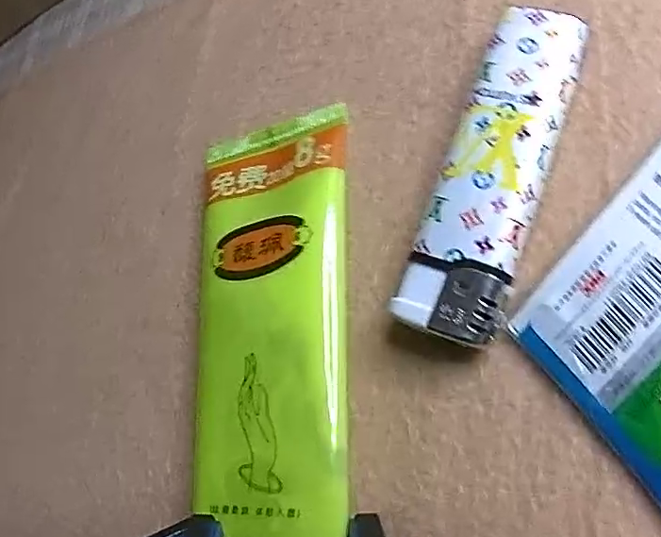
Where along the depth axis is the point at <392, 86>, counting from the camera? -> The camera is 14.2 centimeters from the point at <392, 86>.
How much distance separates the camera from the point at <161, 23>? -> Looks like 20.9 centimeters.
Camera distance of the point at <90, 322>? -> 17.9 centimeters, roughly.
In three-dimensional space, how far apart are the point at <59, 117> and the point at <90, 322>? -> About 10.9 centimeters apart.
Depth to the point at <249, 410>, please. -> That's 12.5 centimeters.
How far is the point at <635, 384> to the point at <161, 23>? -> approx 20.3 centimeters
camera to the point at <59, 117> distance pls -> Looks like 23.3 centimeters.
